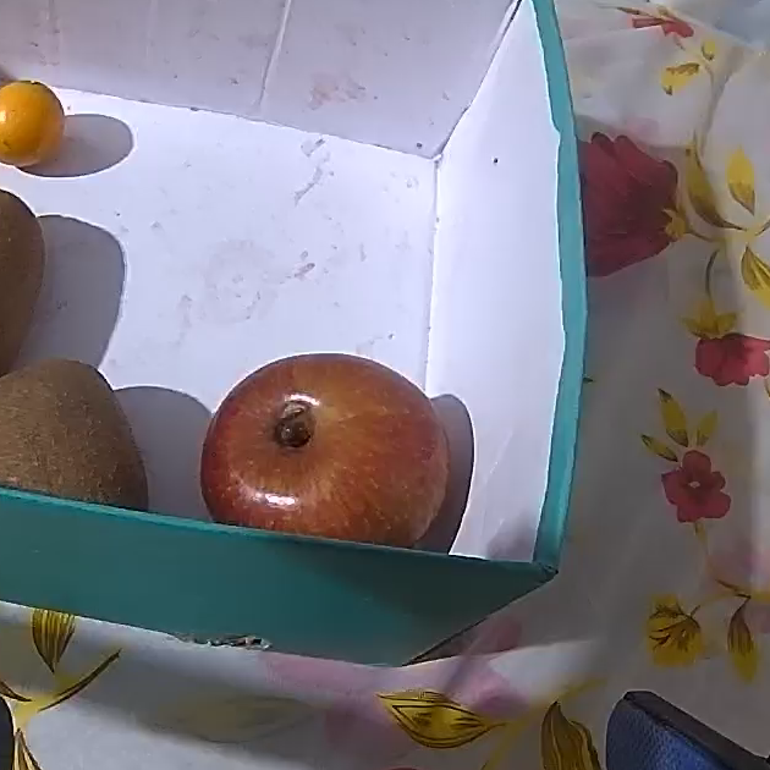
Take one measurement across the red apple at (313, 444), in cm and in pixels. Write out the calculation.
Real span: about 6.7 cm
Edges: (207, 433), (450, 459)
Apparent span = sqrt((450 - 207)^2 + (459 - 433)^2) = 244 px
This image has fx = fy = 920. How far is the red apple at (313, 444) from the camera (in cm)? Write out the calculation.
Depth = focal length * real span / apparent span = 920 * 6.7 / 244 = 25.3 cm
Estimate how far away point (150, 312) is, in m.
0.301
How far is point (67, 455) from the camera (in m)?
0.242
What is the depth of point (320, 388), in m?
0.244
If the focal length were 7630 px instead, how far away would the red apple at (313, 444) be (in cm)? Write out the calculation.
Depth = focal length * real span / apparent span = 7630 * 6.7 / 244 = 209.5 cm
